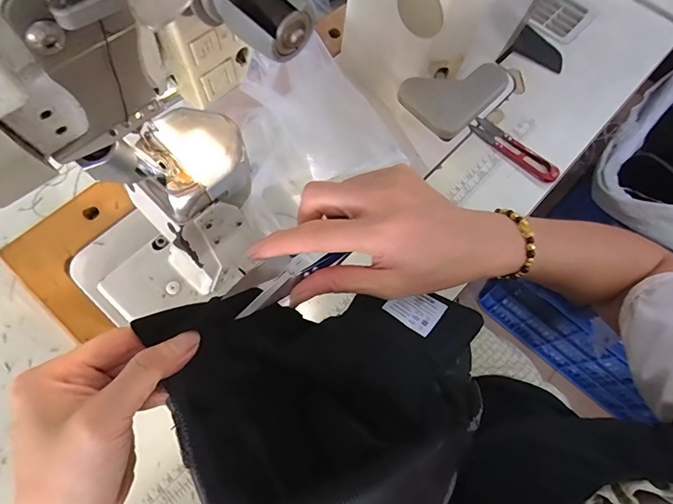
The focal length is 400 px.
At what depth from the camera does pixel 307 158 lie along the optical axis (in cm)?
38.3

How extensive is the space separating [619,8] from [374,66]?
40.9cm

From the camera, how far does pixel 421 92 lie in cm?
36.8

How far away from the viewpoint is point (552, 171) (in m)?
0.430

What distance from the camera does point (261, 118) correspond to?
16.53 inches

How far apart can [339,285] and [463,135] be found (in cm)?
31.4

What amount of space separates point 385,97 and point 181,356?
1.163 feet

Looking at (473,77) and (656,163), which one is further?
(656,163)

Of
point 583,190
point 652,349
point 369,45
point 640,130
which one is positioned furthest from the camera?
point 583,190

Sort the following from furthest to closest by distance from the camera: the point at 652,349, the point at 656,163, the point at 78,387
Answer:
the point at 656,163 > the point at 652,349 > the point at 78,387

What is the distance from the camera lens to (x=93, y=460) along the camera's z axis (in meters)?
0.190

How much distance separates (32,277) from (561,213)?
2.496ft

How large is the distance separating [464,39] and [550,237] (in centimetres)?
19.4

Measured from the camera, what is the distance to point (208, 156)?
0.245 m

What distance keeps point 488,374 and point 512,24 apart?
0.440 meters

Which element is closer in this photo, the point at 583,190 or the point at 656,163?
the point at 656,163

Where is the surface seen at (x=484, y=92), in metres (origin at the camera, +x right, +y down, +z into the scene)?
(0.143, -0.152, 0.377)

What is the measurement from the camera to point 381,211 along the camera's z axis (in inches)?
8.43

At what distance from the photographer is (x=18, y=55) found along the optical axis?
0.109 metres

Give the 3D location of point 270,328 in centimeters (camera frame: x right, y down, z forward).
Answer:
(-4.2, 4.9, 26.2)

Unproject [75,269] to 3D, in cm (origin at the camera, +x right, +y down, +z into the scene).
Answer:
(-24.0, 1.7, 38.9)

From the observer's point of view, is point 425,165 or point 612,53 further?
point 612,53

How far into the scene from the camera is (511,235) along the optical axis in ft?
0.866
